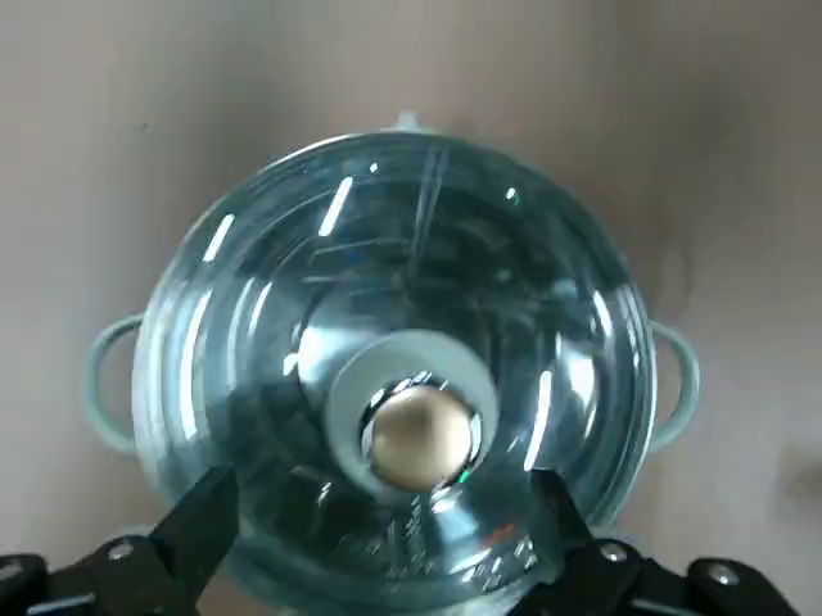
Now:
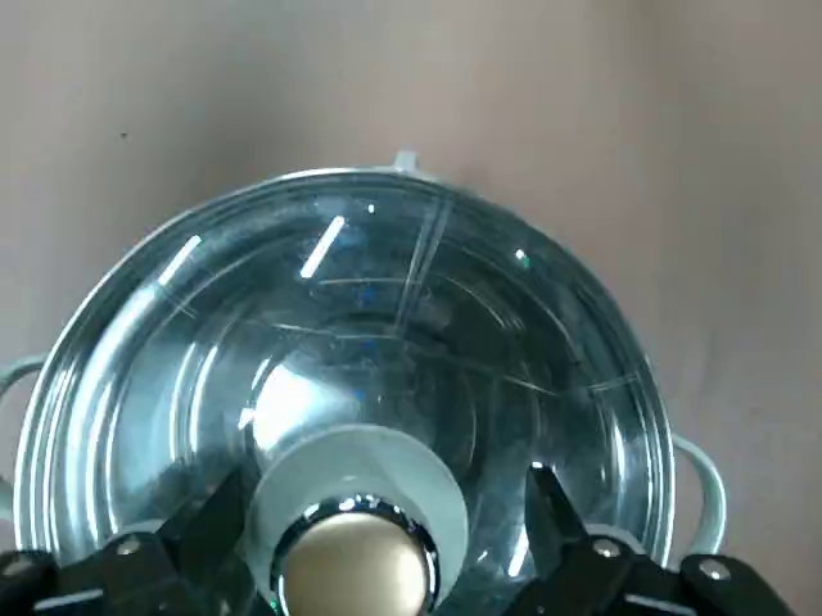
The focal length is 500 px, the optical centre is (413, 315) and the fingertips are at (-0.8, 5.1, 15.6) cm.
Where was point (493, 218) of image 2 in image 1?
[485, 160]
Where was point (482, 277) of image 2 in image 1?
[480, 213]
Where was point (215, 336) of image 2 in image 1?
[257, 295]
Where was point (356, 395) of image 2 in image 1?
[384, 328]
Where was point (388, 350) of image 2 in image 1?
[406, 288]
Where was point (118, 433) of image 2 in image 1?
[200, 371]
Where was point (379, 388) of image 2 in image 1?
[402, 321]
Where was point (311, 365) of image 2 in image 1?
[341, 309]
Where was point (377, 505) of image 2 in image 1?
[428, 378]
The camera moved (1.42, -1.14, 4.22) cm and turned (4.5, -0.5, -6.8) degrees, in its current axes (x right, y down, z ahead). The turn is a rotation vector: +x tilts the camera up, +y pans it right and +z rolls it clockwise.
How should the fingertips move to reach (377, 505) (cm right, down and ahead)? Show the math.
Match in image 1: (428, 378)
Lens distortion: small
Without the rotation = (428, 378) rotated by (-4.5, 0.5, 6.8) degrees = (423, 420)
Disparity in y = 420 − 505 = -85 px
Pixels from centre = 420 − 315 = 105 px
Depth = (focal length × move down − pixels from centre × move ahead) / disparity = (500 × (-1.14) − 105 × 4.22) / (-85) = (-570 − 443.1) / (-85) = -1013.1 / (-85) = 11.9 cm
Right of the camera = (x − centre x) × depth / focal length = (377 − 413) × 11.9 / 500 = -0.9 cm
Down from the camera = (y − centre y) × depth / focal length = (505 − 315) × 11.9 / 500 = 4.5 cm
Offset = (right, down, depth) − fingertips = (-0.9, 4.5, 11.9) − (-0.8, 5.1, 15.6) = (-0.1, -0.6, -3.7) cm
Between the fingers? maybe
